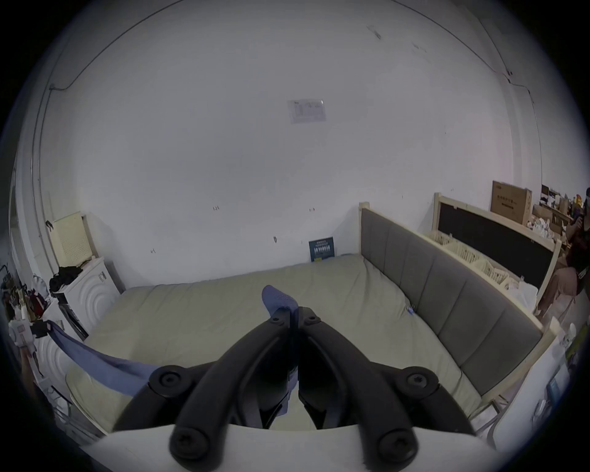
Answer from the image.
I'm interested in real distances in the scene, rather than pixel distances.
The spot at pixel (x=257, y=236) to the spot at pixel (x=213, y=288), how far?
45.7cm
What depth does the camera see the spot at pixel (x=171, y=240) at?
I'd say 108.0cm.
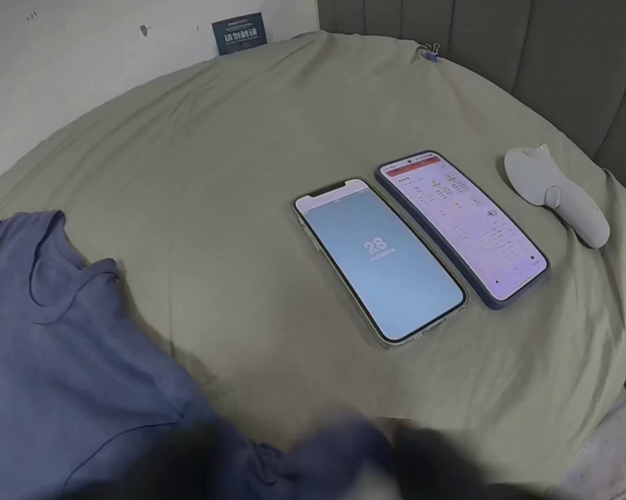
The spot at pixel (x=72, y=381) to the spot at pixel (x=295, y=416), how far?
16.2cm
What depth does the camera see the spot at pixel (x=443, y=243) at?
I'd say 20.4cm.
